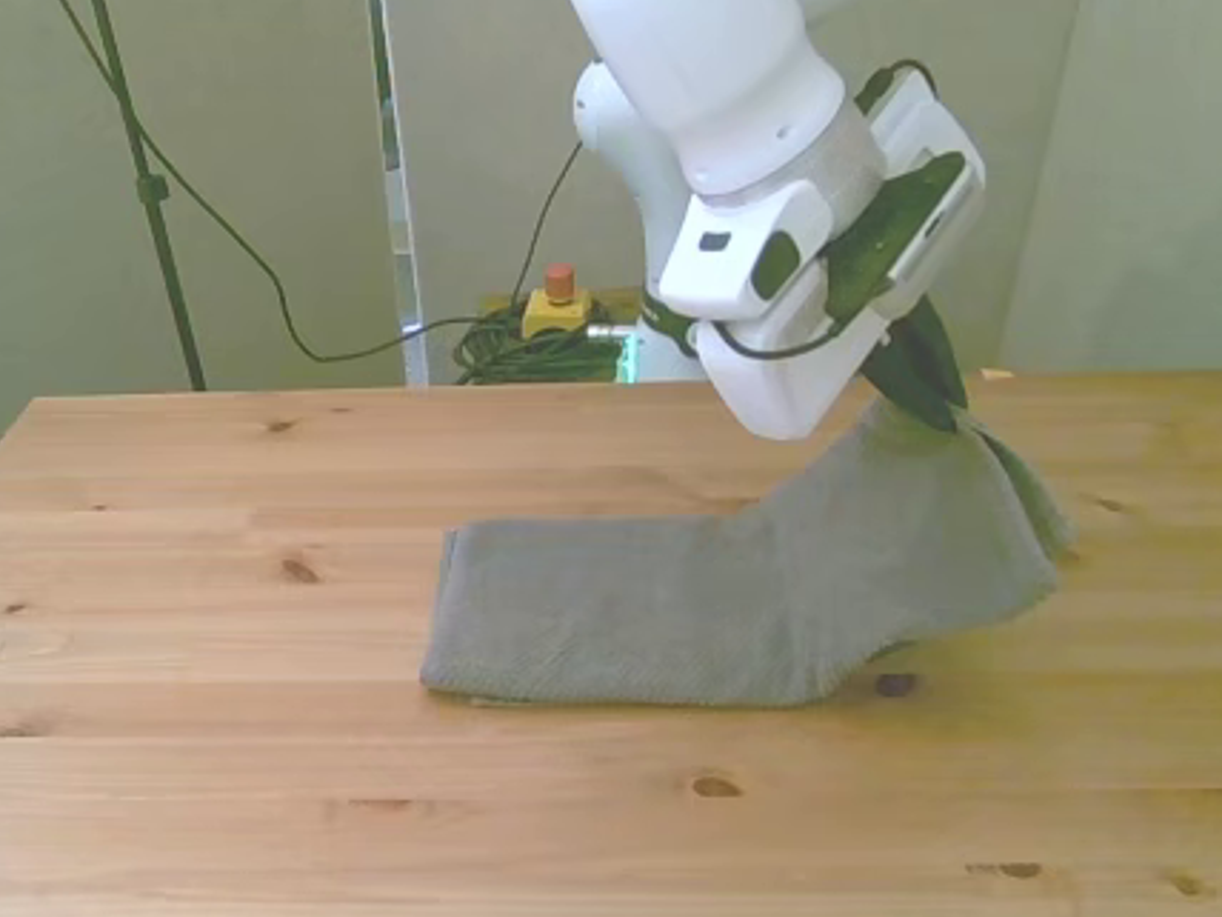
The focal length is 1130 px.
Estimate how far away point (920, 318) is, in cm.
62.3
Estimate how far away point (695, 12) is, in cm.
48.2
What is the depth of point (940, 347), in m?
0.635
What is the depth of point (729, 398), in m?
0.586
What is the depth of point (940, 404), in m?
0.644
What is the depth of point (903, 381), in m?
0.625
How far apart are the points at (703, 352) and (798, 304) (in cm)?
5.3
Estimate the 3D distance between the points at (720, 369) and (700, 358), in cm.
1.5
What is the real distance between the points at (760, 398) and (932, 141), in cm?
17.0
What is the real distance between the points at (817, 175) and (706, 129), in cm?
5.7
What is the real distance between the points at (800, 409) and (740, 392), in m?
0.034
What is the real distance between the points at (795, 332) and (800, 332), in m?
0.004
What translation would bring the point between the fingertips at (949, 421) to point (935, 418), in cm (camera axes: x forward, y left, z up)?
-1.8, 1.5, 0.1
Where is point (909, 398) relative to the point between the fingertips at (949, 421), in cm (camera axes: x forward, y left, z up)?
-2.5, 3.2, 1.2
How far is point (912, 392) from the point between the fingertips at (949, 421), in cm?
5.1
